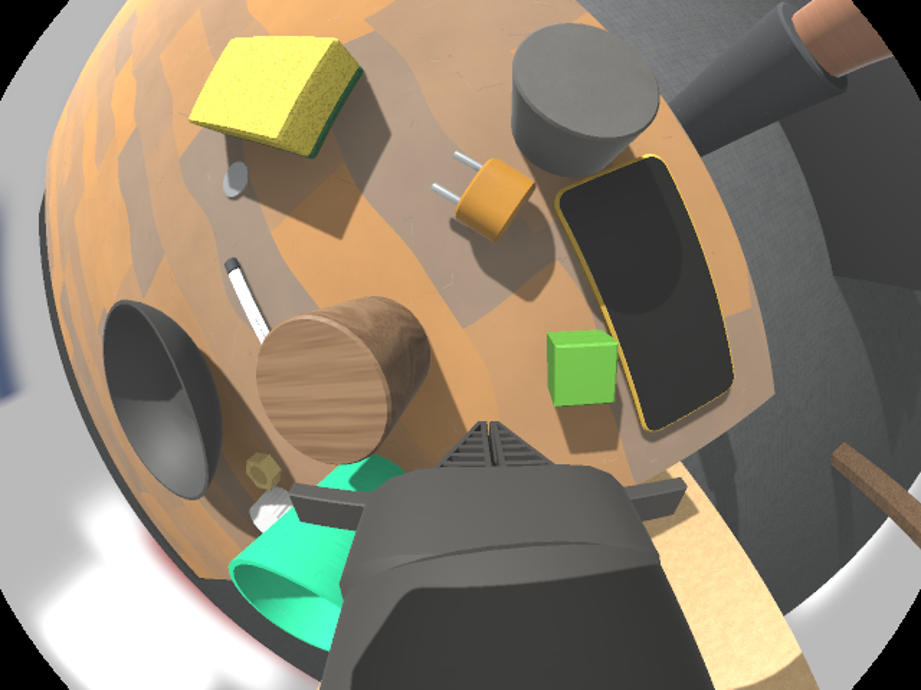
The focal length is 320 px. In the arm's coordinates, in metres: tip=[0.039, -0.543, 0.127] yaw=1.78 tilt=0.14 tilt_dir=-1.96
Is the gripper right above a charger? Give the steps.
Charger: pixel (490, 197)
Where the gripper would land: (492, 389)
Gap right in the image: about -0.002 m
Gap up in the image: about 0.095 m
Image right, in the arm's axes = (cos(yaw), sin(yaw)) = (cos(1.78), sin(1.78)) = (-0.208, 0.978)
Image up, in the arm's axes = (-sin(yaw), cos(yaw)) = (-0.978, -0.208)
Move = gap right * image right + gap up * image up = -0.002 * (-0.208, 0.978) + 0.095 * (-0.978, -0.208) = (-0.092, -0.022) m
Goal = tip + move = (0.039, -0.543) + (-0.092, -0.022) = (-0.053, -0.565) m
Distance to move = sqrt((-0.092)^2 + (-0.022)^2) = 0.095 m
Lined up (within 0.02 m)? 0.095 >= 0.02, so no
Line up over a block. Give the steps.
Block: pixel (582, 367)
Where the gripper would land: (492, 389)
Gap right in the image: about 0.040 m
Gap up in the image: about 0.023 m
Image right, in the arm's axes = (cos(yaw), sin(yaw)) = (cos(1.78), sin(1.78)) = (-0.208, 0.978)
Image up, in the arm's axes = (-sin(yaw), cos(yaw)) = (-0.978, -0.208)
Move = gap right * image right + gap up * image up = 0.040 * (-0.208, 0.978) + 0.023 * (-0.978, -0.208) = (-0.031, 0.034) m
Goal = tip + move = (0.039, -0.543) + (-0.031, 0.034) = (0.008, -0.509) m
Distance to move = sqrt((-0.031)^2 + 0.034^2) = 0.046 m
Lined up before the move (within 0.02 m)? 0.046 >= 0.02, so no
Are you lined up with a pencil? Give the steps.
Pencil: pixel (246, 298)
Where the gripper would land: (492, 389)
Gap right in the image: about -0.153 m
Gap up in the image: about 0.051 m
Image right, in the arm's axes = (cos(yaw), sin(yaw)) = (cos(1.78), sin(1.78)) = (-0.208, 0.978)
Image up, in the arm's axes = (-sin(yaw), cos(yaw)) = (-0.978, -0.208)
Move = gap right * image right + gap up * image up = -0.153 * (-0.208, 0.978) + 0.051 * (-0.978, -0.208) = (-0.018, -0.160) m
Goal = tip + move = (0.039, -0.543) + (-0.018, -0.160) = (0.021, -0.703) m
Distance to move = sqrt((-0.018)^2 + (-0.160)^2) = 0.161 m
Lined up (within 0.02 m)? 0.161 >= 0.02, so no
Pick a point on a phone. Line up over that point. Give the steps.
Phone: pixel (651, 286)
Where the gripper would land: (492, 389)
Gap right in the image: about 0.079 m
Gap up in the image: about 0.060 m
Image right, in the arm's axes = (cos(yaw), sin(yaw)) = (cos(1.78), sin(1.78)) = (-0.208, 0.978)
Image up, in the arm's axes = (-sin(yaw), cos(yaw)) = (-0.978, -0.208)
Move = gap right * image right + gap up * image up = 0.079 * (-0.208, 0.978) + 0.060 * (-0.978, -0.208) = (-0.075, 0.065) m
Goal = tip + move = (0.039, -0.543) + (-0.075, 0.065) = (-0.036, -0.478) m
Distance to move = sqrt((-0.075)^2 + 0.065^2) = 0.099 m
Lined up before the move (within 0.02 m)? 0.099 >= 0.02, so no
